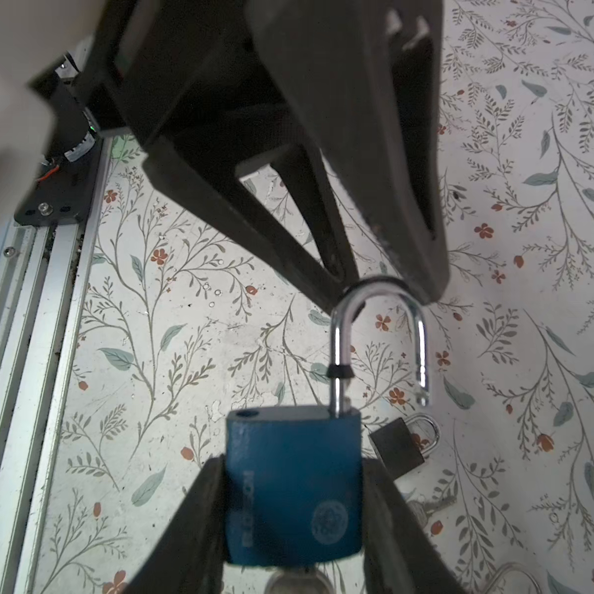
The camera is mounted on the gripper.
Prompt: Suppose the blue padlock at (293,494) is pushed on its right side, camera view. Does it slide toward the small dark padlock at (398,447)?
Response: No.

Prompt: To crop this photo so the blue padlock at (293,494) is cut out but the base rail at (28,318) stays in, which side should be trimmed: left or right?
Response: Right.

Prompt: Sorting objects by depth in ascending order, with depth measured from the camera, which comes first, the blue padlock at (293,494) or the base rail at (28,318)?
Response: The blue padlock.

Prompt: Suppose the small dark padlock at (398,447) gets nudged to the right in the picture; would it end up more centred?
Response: No.

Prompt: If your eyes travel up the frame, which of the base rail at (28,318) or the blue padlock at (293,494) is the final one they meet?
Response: The base rail.

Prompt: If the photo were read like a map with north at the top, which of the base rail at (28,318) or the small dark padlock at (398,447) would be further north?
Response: The base rail.

